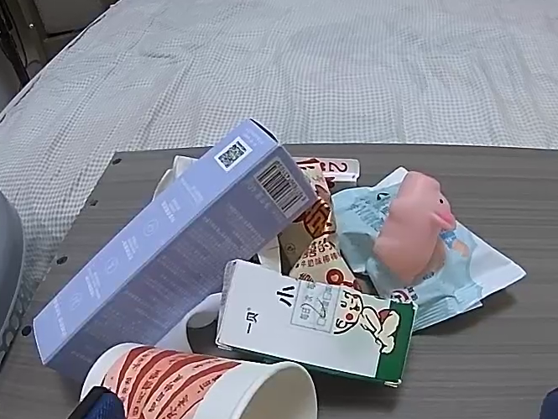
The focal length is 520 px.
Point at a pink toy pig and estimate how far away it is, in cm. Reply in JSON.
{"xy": [411, 248], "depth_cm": 23.6}
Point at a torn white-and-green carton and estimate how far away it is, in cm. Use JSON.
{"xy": [327, 327], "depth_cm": 21.6}
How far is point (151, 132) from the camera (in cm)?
58.1
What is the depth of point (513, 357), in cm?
24.4
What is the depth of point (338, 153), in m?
0.364
